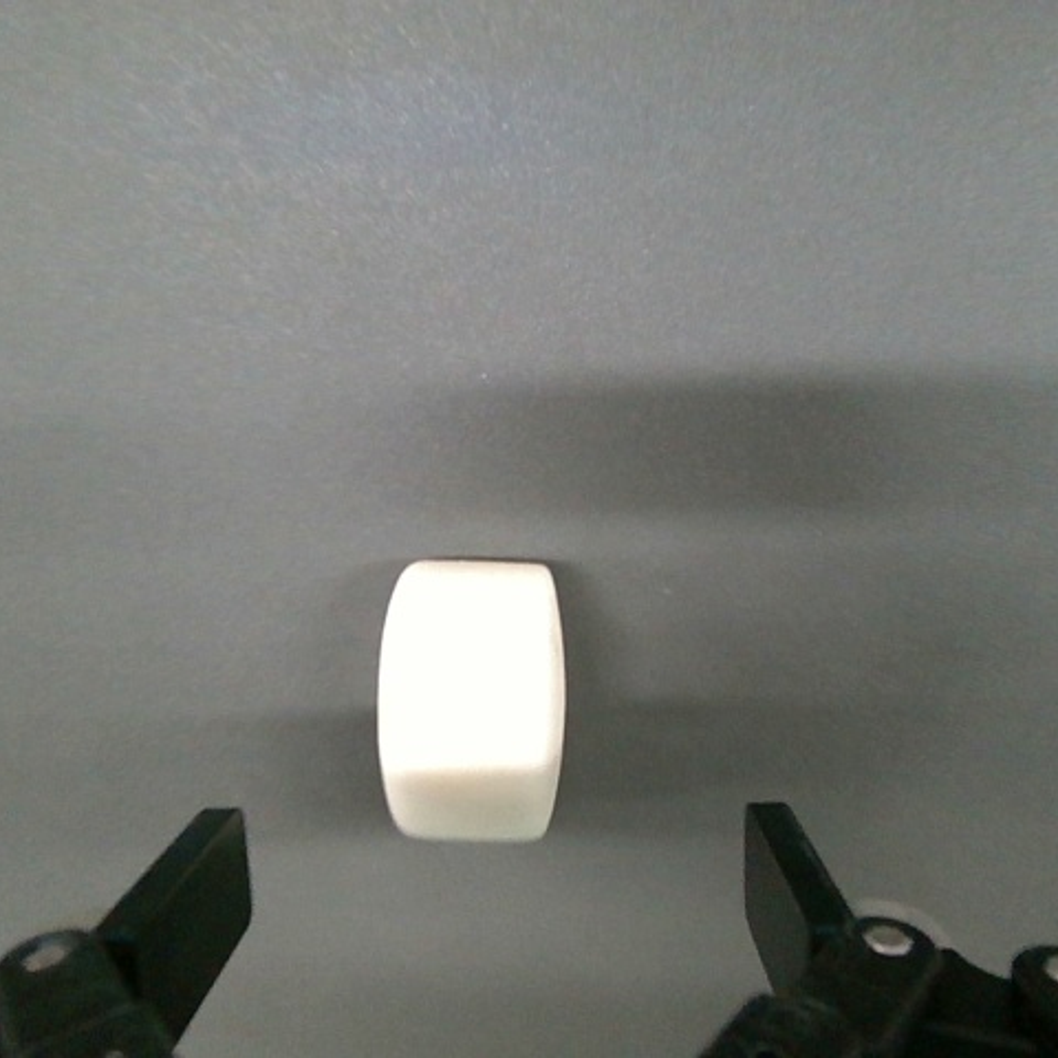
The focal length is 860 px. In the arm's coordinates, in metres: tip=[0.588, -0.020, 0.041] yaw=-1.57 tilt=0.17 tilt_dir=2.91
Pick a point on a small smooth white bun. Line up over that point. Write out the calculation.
Small smooth white bun: pixel (474, 699)
Where the gripper would land: (505, 827)
Gap right in the picture ≈ -0.005 m
Gap up in the picture ≈ 0.029 m
Picture right, in the arm's axes = (cos(yaw), sin(yaw)) = (cos(-1.57), sin(-1.57)) = (0.001, -1.000)
Picture up, in the arm's axes = (-sin(yaw), cos(yaw)) = (1.000, 0.001)
Move = gap right × picture right + gap up × picture up = -0.005 × (0.001, -1.000) + 0.029 × (1.000, 0.001) = (0.029, 0.005) m
Goal = tip + move = (0.588, -0.020) + (0.029, 0.005) = (0.617, -0.015) m
Distance to move = √(0.029² + 0.005²) = 0.029 m
Lined up already (within 0.02 m)? 0.029 ≥ 0.02, so no
